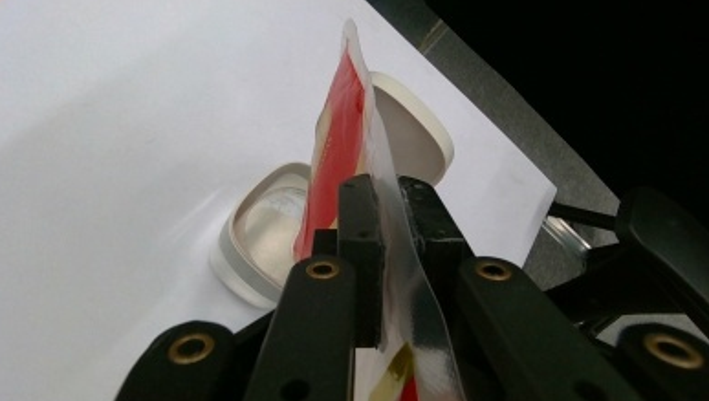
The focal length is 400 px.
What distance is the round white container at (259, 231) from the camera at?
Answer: Looks like 326 millimetres.
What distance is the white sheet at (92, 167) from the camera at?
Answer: Looks like 289 millimetres.
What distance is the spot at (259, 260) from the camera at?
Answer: Looks like 320 millimetres.
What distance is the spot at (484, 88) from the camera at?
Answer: Looks like 1487 millimetres.
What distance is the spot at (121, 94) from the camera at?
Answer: Looks like 313 millimetres.
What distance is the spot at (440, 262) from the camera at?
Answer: Looks like 85 millimetres.
